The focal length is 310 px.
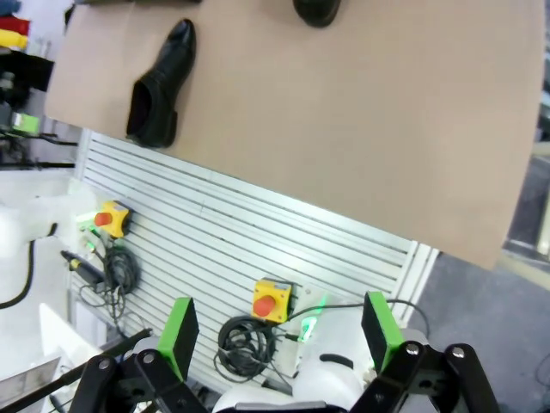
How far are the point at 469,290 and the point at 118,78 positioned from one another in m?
1.524

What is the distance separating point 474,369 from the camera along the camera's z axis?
79mm

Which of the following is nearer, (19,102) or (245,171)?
(245,171)

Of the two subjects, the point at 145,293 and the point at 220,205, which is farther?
the point at 145,293

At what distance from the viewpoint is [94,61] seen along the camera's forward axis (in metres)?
0.651

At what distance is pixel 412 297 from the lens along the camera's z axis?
1.968 ft

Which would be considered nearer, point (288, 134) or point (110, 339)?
point (288, 134)

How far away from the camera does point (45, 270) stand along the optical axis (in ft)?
3.707

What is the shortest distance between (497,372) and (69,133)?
3.177 meters

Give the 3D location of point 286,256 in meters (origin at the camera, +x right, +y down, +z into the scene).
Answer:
(0.025, 0.096, 0.681)

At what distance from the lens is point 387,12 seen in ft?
1.419

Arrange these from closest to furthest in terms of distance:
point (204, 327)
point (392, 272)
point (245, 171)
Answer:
point (245, 171)
point (392, 272)
point (204, 327)

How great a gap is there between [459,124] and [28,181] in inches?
51.53

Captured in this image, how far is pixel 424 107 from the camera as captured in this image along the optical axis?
43.7 centimetres

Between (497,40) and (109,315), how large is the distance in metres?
1.199

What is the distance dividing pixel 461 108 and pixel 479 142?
60 millimetres

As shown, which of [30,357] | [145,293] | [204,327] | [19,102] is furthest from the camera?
[19,102]

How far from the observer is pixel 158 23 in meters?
0.577

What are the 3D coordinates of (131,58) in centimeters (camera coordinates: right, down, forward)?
(-33.1, -35.4, 60.8)

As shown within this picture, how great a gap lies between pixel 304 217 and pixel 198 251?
28.5cm

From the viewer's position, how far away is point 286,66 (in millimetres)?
501

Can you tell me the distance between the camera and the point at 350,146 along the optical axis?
0.483 meters

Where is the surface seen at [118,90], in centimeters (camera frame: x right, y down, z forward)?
(-36.7, -28.5, 62.9)
